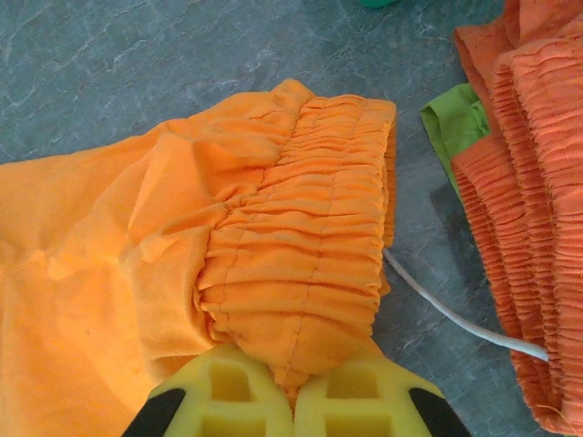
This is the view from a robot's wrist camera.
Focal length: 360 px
| estimated 3D distance, pixel <218, 55> to the white drawstring at pixel <455, 319> | 26.4 cm |
| line length pixel <426, 112> to pixel <296, 45> | 11.5 cm |
| pixel <272, 55> camera range | 28.0 cm |
| pixel <426, 112> depth from viewpoint | 23.7 cm |
| line length pixel <52, 241> to pixel <484, 34> | 33.3 cm |
